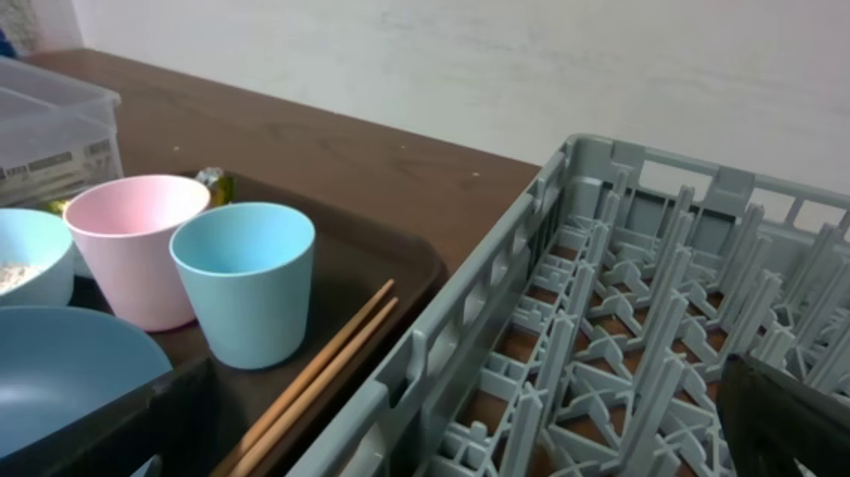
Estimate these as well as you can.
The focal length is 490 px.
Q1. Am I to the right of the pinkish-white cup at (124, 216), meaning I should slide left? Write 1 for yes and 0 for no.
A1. 1

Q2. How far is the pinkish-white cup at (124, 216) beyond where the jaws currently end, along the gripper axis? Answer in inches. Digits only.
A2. 8.4

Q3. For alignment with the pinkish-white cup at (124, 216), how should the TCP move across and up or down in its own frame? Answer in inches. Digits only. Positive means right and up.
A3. -9.0, -2.2

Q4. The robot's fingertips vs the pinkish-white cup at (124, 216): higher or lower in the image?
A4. lower

